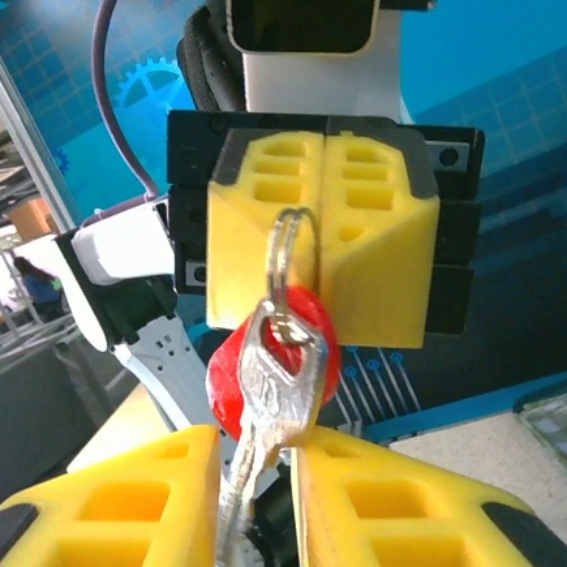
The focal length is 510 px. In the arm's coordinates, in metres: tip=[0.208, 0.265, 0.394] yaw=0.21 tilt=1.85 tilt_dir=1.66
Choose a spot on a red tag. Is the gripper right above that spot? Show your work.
Red tag: at (226, 398)
Spot straight below the gripper: (254, 449)
Gap right in the picture ≈ -0.001 m
Gap up in the picture ≈ 0.000 m
Picture right, in the arm's axes = (cos(yaw), sin(yaw)) = (cos(0.21), sin(0.21)) = (0.978, 0.208)
Picture up, in the arm's axes = (-sin(yaw), cos(yaw)) = (-0.208, 0.978)
Move = gap right × picture right + gap up × picture up = -0.001 × (0.978, 0.208) + 0.000 × (-0.208, 0.978) = (-0.001, 0.000) m
New position = tip + move = (0.208, 0.265) + (-0.001, 0.000) = (0.207, 0.265) m
Distance to move = √((-0.001)² + 0.000²) = 0.001 m
Lined up (within 0.02 m)? 0.001 < 0.02, so yes
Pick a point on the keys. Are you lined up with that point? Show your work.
Keys: at (271, 386)
Spot straight below the gripper: (254, 449)
Gap right in the picture ≈ 0.009 m
Gap up in the picture ≈ -0.009 m, ignoring height (the point only appears above the landing spot because of the viewpoint)
Picture right, in the arm's axes = (cos(yaw), sin(yaw)) = (cos(0.21), sin(0.21)) = (0.978, 0.208)
Picture up, in the arm's axes = (-sin(yaw), cos(yaw)) = (-0.208, 0.978)
Move = gap right × picture right + gap up × picture up = 0.009 × (0.978, 0.208) + (-0.009) × (-0.208, 0.978) = (0.011, -0.007) m
New position = tip + move = (0.208, 0.265) + (0.011, -0.007) = (0.219, 0.258) m
Distance to move = √(0.011² + (-0.007)²) = 0.013 m
Lined up (within 0.02 m)? 0.013 < 0.02, so yes
